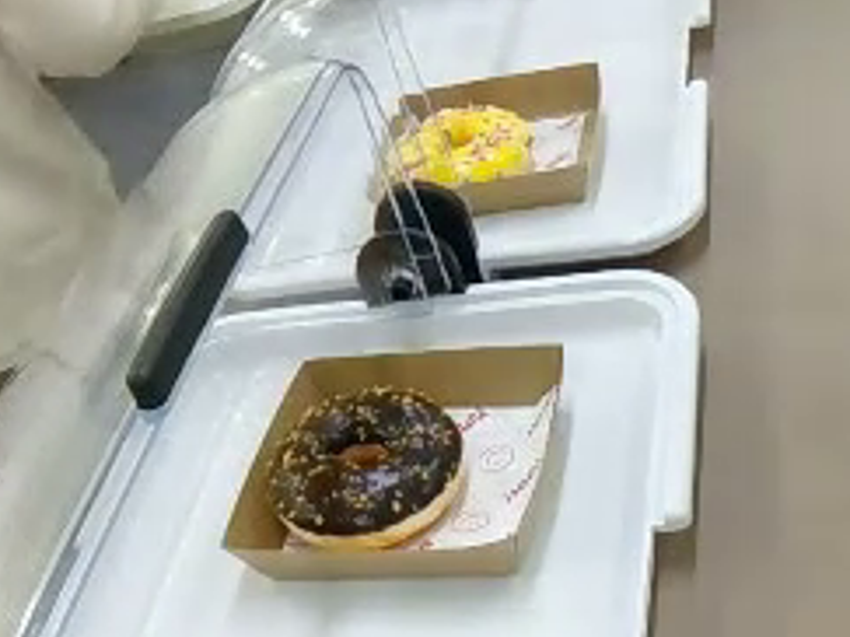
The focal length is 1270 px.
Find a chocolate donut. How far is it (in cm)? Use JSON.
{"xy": [365, 474], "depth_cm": 57.2}
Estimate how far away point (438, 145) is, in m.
0.790
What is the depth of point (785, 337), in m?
0.638
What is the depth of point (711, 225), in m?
0.724
